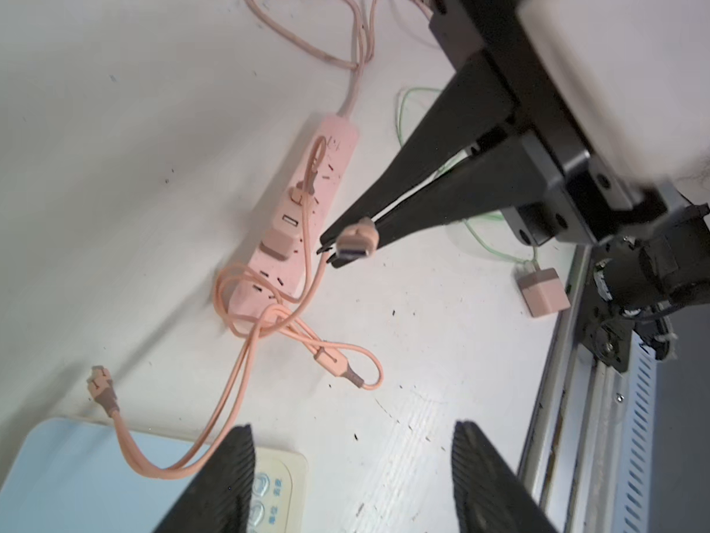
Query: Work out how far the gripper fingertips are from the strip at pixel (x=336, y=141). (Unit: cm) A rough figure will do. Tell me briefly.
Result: My estimate: 34 centimeters.
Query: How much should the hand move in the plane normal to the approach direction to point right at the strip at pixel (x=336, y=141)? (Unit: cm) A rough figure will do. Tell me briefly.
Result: Move the gripper 2 centimeters left and 3 centimeters down.
